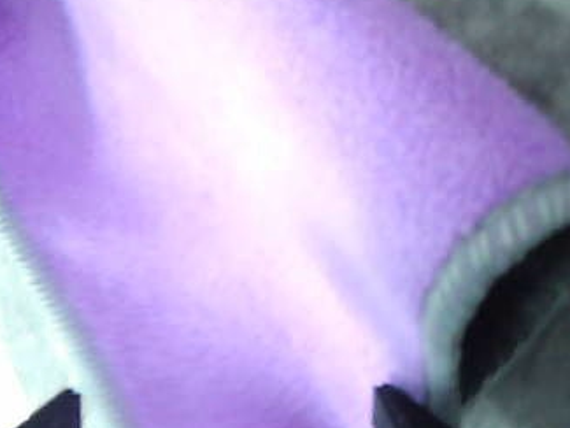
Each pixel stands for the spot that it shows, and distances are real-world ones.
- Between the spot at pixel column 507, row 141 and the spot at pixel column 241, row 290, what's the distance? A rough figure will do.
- roughly 7 centimeters
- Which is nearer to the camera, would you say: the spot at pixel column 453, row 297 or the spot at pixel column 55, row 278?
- the spot at pixel column 453, row 297
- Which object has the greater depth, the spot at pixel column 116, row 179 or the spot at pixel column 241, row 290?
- the spot at pixel column 116, row 179
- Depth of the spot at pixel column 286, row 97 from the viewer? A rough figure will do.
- roughly 13 centimeters
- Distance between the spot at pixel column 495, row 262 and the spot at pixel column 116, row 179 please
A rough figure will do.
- roughly 11 centimeters
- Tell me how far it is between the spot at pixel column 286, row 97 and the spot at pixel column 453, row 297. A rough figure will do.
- roughly 5 centimeters
